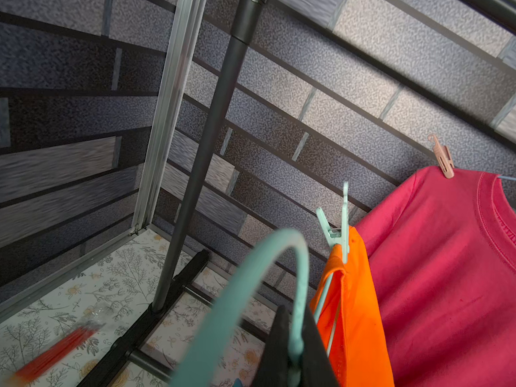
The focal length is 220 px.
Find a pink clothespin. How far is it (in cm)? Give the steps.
Pixel: (442, 153)
Edges: (433, 133), (452, 177)
Size in pixels = sqrt((452 - 433)^2 + (177 - 133)^2) = 48 px
Real size: about 7.7 cm
Distance = focal length * real size / size in pixels = 220 * 7.7 / 48 = 35.3 cm
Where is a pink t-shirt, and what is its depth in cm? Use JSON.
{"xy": [486, 321], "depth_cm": 31.4}
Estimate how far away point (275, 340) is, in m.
0.073
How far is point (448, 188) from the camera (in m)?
0.370
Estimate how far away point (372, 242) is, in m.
0.473
